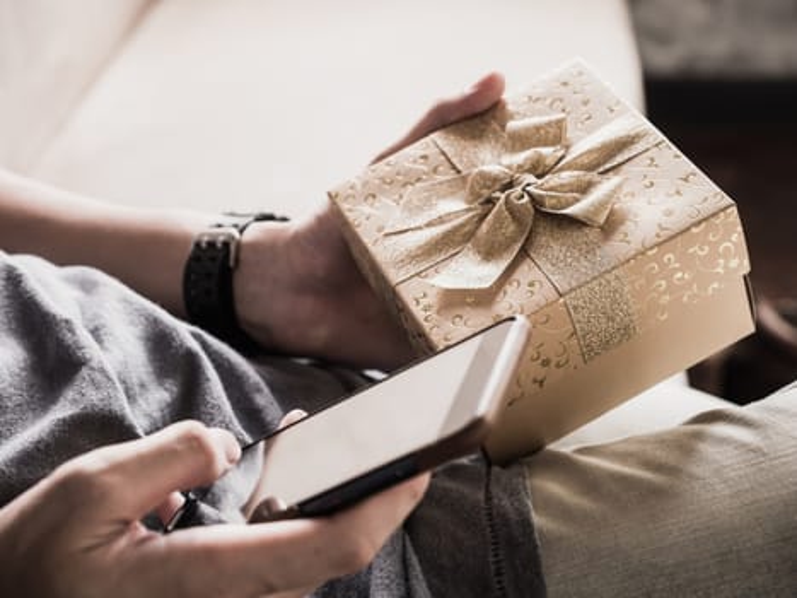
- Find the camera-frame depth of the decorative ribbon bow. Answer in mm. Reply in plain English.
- 536 mm from the camera.
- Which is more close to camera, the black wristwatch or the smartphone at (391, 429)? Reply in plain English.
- It's the smartphone.
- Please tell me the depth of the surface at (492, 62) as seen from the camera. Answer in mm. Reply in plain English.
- About 787 mm.
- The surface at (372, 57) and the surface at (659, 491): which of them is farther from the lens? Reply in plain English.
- The surface at (372, 57), I'd say.
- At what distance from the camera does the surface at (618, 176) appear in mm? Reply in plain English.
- It's 534 mm away.
